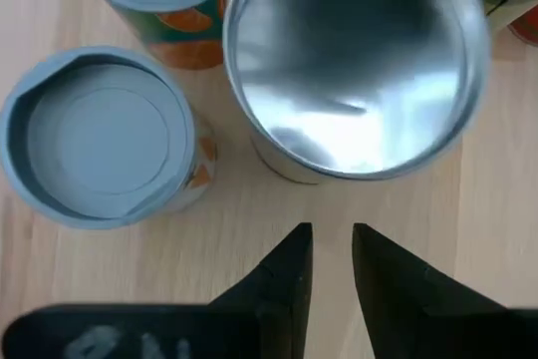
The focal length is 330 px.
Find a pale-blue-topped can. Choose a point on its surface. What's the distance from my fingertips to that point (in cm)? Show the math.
Where the fingertips would meet: at (331, 234), depth: about 10.9 cm
Pale-blue-topped can: at (98, 135), depth: about 11.8 cm
Forward = object depth - fingertip depth = 11.8 - 10.9 = 0.9 cm
Right of the fingertips: about -8.5 cm
Down from the fingertips: about -3.5 cm
Distance = sqrt(forward^2 + right^2 + down^2) = sqrt(0.9^2 + (-8.5)^2 + (-3.5)^2) = 9.2 cm
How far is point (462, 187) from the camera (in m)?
0.23
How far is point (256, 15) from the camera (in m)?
0.09
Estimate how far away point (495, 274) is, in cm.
23.6
